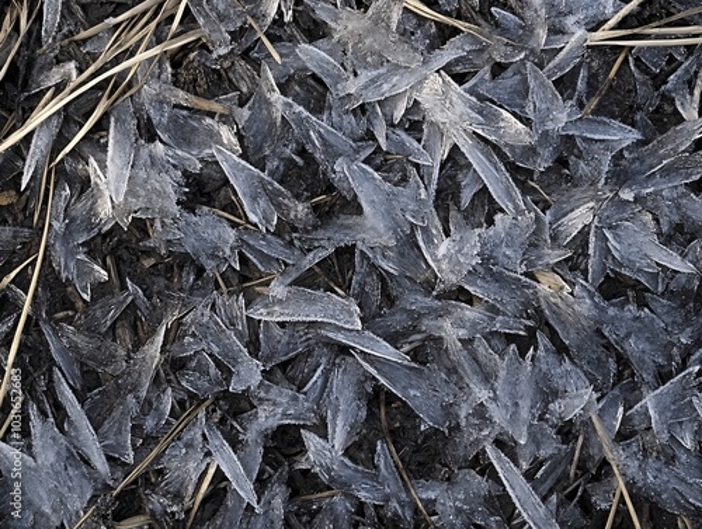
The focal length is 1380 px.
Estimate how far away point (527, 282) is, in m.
0.49
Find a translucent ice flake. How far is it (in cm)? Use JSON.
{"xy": [306, 307], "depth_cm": 48.5}
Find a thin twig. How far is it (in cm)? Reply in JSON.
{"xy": [399, 462], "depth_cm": 49.3}
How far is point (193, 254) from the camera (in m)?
0.49
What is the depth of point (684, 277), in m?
0.49
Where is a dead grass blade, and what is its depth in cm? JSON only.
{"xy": [201, 493], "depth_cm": 49.2}
